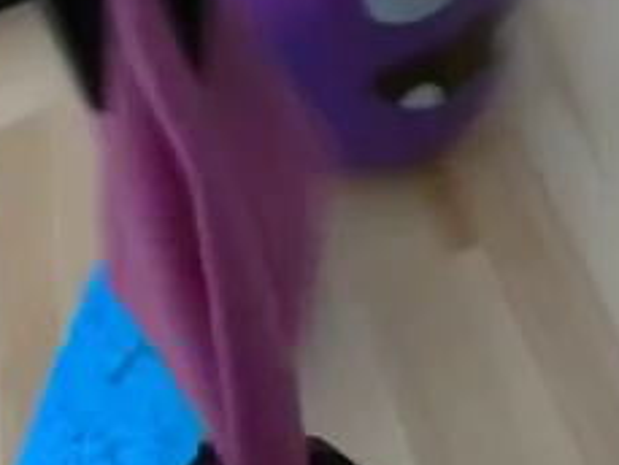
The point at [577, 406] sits 10 inches from the camera.
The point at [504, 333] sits 11 inches from the camera.
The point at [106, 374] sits 11 inches from the camera.
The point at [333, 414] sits 11 inches from the camera.
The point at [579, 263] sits 11 inches from the camera.
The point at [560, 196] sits 12 inches from the camera.
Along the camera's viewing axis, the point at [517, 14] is 14 inches out.
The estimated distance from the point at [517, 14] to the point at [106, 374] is 8 inches.
